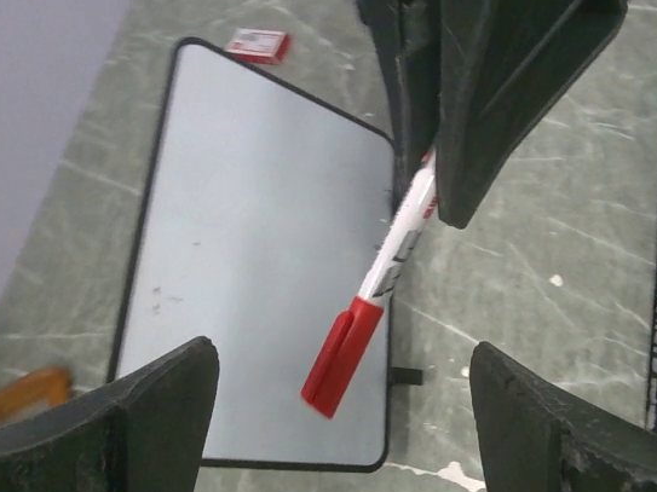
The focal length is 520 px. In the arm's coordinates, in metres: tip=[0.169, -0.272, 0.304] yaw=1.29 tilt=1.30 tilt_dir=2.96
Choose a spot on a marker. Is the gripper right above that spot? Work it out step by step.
Marker: at (352, 329)
Spot straight below the gripper: (363, 367)
Offset right in the picture ≈ -0.001 m
Offset up in the picture ≈ 0.011 m
Picture right, in the arm's axes = (cos(yaw), sin(yaw)) = (cos(1.29), sin(1.29)) = (0.277, 0.961)
Picture up, in the arm's axes = (-sin(yaw), cos(yaw)) = (-0.961, 0.277)
Move = offset right * picture right + offset up * picture up = -0.001 * (0.277, 0.961) + 0.011 * (-0.961, 0.277) = (-0.011, 0.002) m
Target = tip + move = (0.169, -0.272) + (-0.011, 0.002) = (0.158, -0.270) m
Distance to move = sqrt((-0.011)^2 + 0.002^2) = 0.011 m
Lined up (within 0.02 m)? 0.011 < 0.02, so yes
